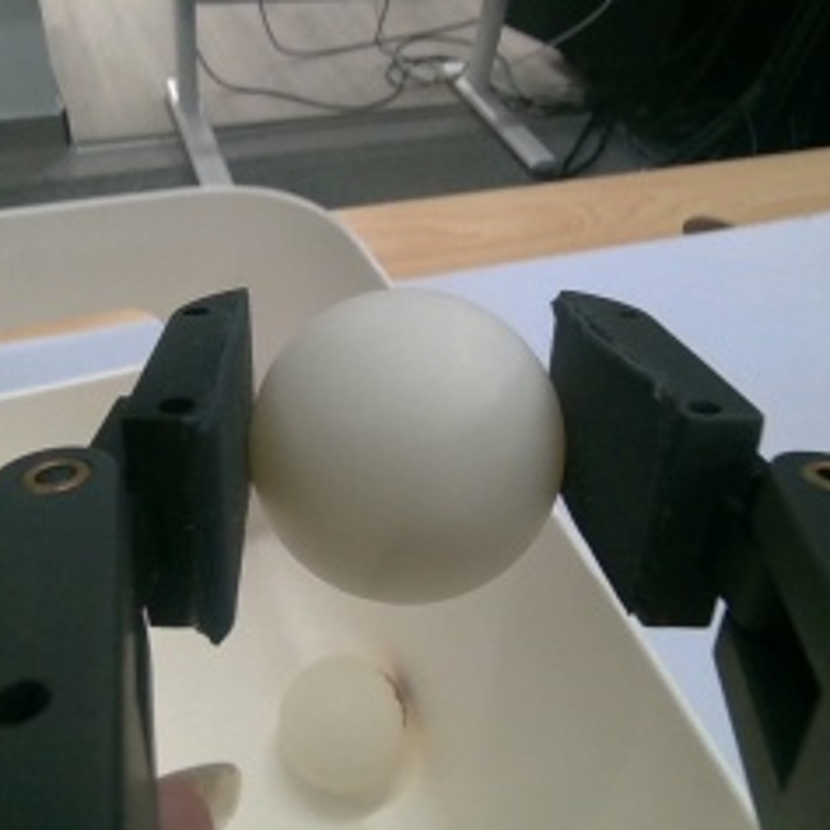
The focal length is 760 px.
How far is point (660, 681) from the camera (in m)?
0.130
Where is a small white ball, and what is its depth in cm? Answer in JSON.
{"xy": [341, 726], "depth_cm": 25.6}
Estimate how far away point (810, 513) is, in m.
0.071
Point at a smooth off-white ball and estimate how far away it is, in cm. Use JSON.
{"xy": [432, 453], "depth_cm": 9.6}
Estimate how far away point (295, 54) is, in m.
2.164
